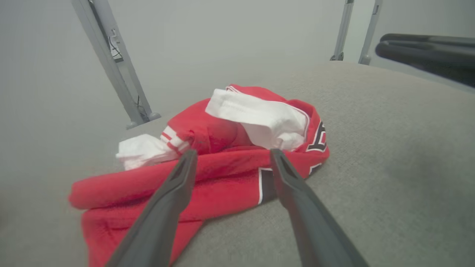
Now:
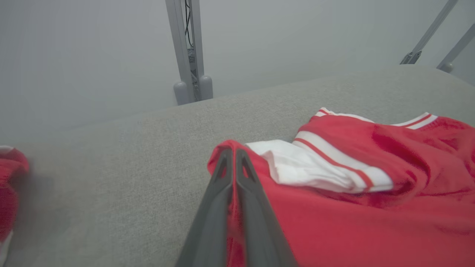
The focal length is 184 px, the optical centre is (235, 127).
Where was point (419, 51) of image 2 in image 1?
[341, 53]
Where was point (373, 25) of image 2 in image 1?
[288, 43]
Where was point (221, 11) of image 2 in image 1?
[150, 60]
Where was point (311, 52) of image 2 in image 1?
[243, 75]
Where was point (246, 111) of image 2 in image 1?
[161, 124]
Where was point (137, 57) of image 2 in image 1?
[86, 110]
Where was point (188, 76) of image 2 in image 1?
[137, 117]
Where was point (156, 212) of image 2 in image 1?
[69, 202]
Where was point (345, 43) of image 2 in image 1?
[270, 62]
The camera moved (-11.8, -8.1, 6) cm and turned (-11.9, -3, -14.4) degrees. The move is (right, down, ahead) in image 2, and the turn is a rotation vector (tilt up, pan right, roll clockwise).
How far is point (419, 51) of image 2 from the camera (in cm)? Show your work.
In image 1: (341, 53)
Lens distortion: too large to triangulate
Estimated depth ≈ 77.6 cm
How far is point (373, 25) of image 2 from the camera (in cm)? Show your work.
In image 1: (288, 43)
Lens distortion: too large to triangulate
Estimated depth ≈ 60.8 cm
